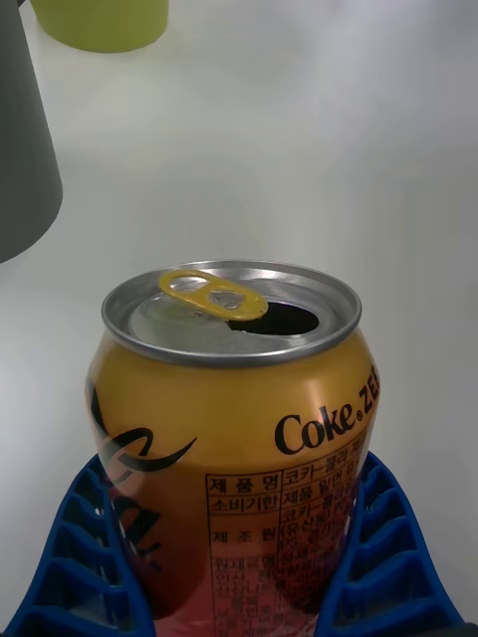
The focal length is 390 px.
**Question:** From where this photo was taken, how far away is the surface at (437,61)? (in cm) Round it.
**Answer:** 54

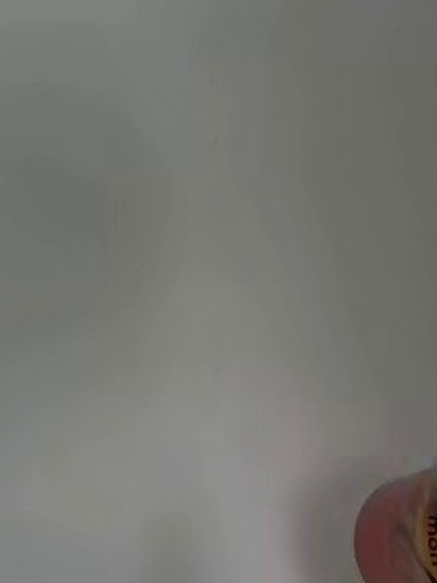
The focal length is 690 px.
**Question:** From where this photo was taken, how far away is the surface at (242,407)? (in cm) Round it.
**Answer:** 35

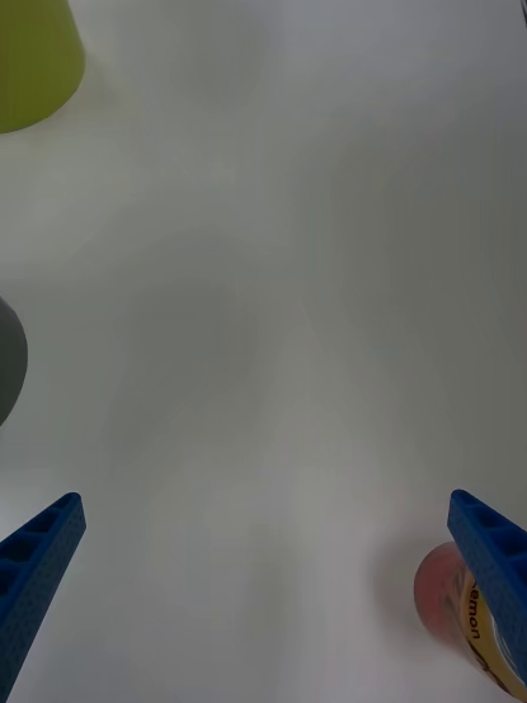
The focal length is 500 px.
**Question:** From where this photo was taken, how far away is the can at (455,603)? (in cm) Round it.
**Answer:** 23

